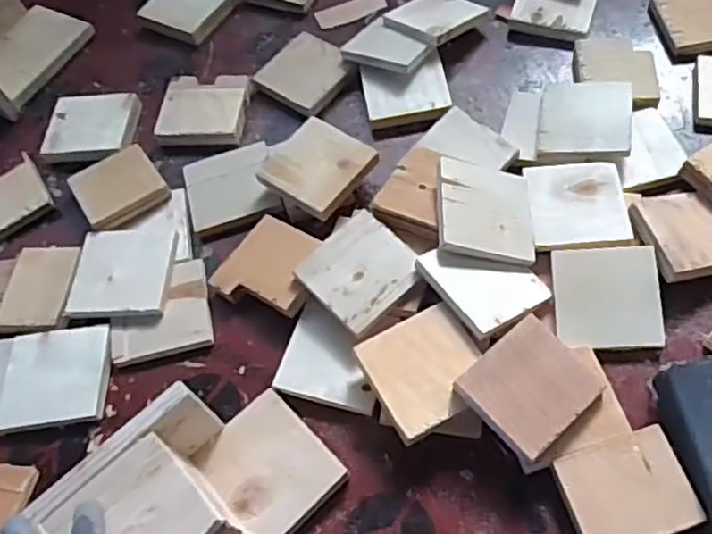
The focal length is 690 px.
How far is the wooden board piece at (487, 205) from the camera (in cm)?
63.3
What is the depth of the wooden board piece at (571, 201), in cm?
65.0
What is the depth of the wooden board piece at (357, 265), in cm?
61.8
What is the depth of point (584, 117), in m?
0.695
